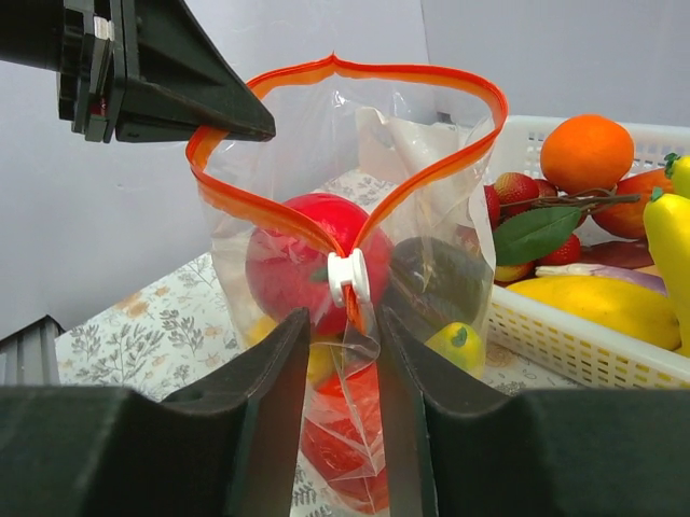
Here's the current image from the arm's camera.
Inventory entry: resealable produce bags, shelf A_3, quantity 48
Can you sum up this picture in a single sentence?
Black gripper fingers are at a clear zip bag holding colourful fruit-like items, beside a white basket with more of them.

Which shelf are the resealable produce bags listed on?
They are listed on shelf A_3.

Can you tell how far the point at (18, 473) is from the camera? No need to be exact. Use a full sentence.
The distance from the camera to the point at (18, 473) is 3 cm.

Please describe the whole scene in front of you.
A clear bag with an orange zip rim and a white slider stands open on a surface with a leafy floral pattern, with several red, yellow and dark fruit-like items inside. Two black fingers are in front of the bag, and another black gripper reaches its rim from the upper left. To the right is a white plastic basket of more fruit-like items, and the background is a plain pale wall.

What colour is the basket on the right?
The basket is white.

Tell me if the point at (623, 298) is nearer to the camera than 10 cm.
no

